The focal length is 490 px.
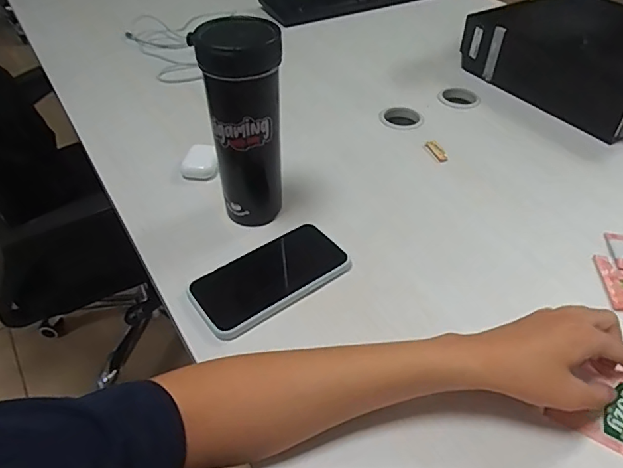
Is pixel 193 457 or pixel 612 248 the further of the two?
pixel 612 248

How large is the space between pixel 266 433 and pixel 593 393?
251 mm

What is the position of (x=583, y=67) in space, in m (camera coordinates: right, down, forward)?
(0.409, -0.251, 0.731)

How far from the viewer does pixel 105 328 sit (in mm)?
1357

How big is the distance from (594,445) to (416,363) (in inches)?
6.44

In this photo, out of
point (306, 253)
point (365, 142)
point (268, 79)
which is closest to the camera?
point (268, 79)

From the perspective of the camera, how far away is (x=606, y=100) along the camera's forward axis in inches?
27.55

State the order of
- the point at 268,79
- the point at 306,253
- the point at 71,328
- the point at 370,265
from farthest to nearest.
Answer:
the point at 71,328 > the point at 306,253 > the point at 370,265 > the point at 268,79

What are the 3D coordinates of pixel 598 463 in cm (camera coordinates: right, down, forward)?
(22.5, 17.9, 39.1)

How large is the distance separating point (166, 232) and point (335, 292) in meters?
0.217

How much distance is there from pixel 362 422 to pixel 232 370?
11.7 centimetres

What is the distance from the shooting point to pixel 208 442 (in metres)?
0.358

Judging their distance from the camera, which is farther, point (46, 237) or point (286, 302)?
point (46, 237)

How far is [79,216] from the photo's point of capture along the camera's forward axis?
0.723 metres

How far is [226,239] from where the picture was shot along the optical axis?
0.574 m

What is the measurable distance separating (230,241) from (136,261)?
36.6 cm

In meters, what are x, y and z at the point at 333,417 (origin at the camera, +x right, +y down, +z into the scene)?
(0.016, 0.140, 0.384)

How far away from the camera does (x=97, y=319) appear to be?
1340mm

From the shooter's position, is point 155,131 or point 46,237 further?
point 155,131

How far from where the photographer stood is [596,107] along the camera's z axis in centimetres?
71.3

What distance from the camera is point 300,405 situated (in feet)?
1.223

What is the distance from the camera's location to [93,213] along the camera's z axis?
2.376 ft

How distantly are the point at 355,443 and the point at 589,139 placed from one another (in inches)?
22.91
